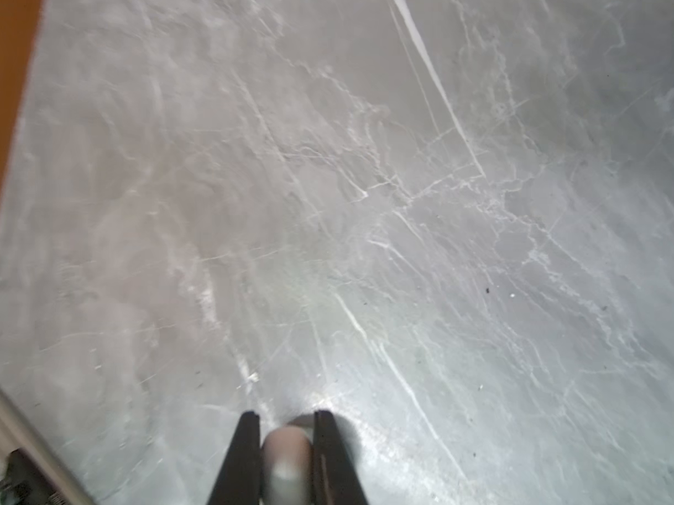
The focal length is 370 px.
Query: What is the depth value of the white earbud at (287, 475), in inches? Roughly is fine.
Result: About 3 in.
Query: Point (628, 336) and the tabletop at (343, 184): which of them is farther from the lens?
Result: The tabletop at (343, 184).
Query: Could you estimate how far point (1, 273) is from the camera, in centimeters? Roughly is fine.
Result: About 41 cm.
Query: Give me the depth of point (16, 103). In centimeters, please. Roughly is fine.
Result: About 42 cm.
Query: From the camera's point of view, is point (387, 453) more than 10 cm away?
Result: Yep.
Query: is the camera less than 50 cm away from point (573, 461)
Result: Yep.
